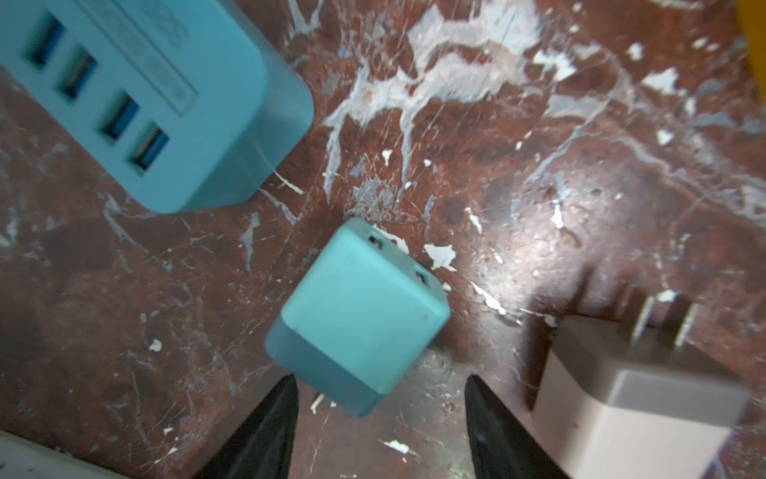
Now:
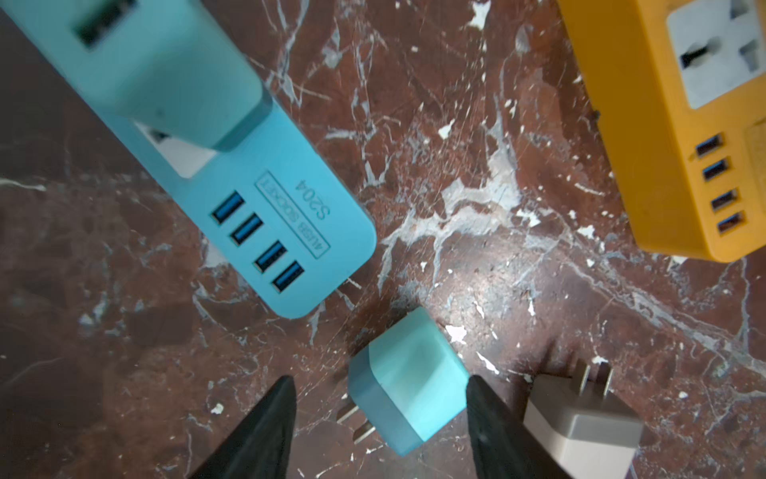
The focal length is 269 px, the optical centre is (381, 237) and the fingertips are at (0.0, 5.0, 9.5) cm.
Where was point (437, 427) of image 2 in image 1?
[395, 375]
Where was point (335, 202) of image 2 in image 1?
[195, 17]
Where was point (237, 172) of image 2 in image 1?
out of view
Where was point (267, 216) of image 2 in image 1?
[98, 48]
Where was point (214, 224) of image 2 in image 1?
[33, 71]
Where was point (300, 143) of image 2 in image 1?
out of view
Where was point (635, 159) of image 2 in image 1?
out of view
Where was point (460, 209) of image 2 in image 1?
[440, 59]
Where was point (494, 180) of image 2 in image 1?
[493, 3]
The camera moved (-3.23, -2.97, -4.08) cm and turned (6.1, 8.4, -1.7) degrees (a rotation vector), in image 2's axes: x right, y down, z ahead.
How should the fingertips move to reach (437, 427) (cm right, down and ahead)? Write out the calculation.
Match in image 1: (395, 375)
Lens distortion: small
With the camera's turn undone = (395, 375) rotated by (-6.1, -8.4, 1.7) degrees = (350, 414)
Disparity in x = 350 − 437 = -87 px
Pixels from centre = 350 − 381 = -31 px
Depth = (focal length × move right − pixels from centre × move ahead) ÷ disparity = (269 × (-3.23) − (-31) × (-4.08)) ÷ (-87) = (-868.87 − 126.48) ÷ (-87) = -995.35 ÷ (-87) = 11.4 cm
Right of the camera ≈ 2.4 cm
Down from the camera ≈ 7.6 cm
From the fingertips = (right, down, depth) − fingertips = (2.4, 7.6, 11.4) − (0.0, 5.0, 9.5) = (2.4, 2.6, 1.9) cm
Is that point where the fingertips would close? no
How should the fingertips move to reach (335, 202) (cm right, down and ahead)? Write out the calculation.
Match in image 1: (195, 17)
Lens distortion: small
With the camera's turn undone = (195, 17) rotated by (-6.1, -8.4, 1.7) degrees = (156, 34)
Disparity in x = 156 − 335 = -179 px
Pixels from centre = 156 − 381 = -225 px
Depth = (focal length × move right − pixels from centre × move ahead) ÷ disparity = (269 × (-3.23) − (-225) × (-4.08)) ÷ (-179) = (-868.87 − 918) ÷ (-179) = -1786.87 ÷ (-179) = 10.0 cm
Right of the camera = (x − centre x) × depth ÷ focal length = (335 − 381) × 10.0 ÷ 269 = -1.7 cm
Down from the camera = (y − centre y) × depth ÷ focal length = (202 − 237) × 10.0 ÷ 269 = -1.3 cm
From the fingertips = (right, down, depth) − fingertips = (-1.7, -1.3, 10.0) − (0.0, 5.0, 9.5) = (-1.7, -6.3, 0.5) cm
Is that point where the fingertips would close? no
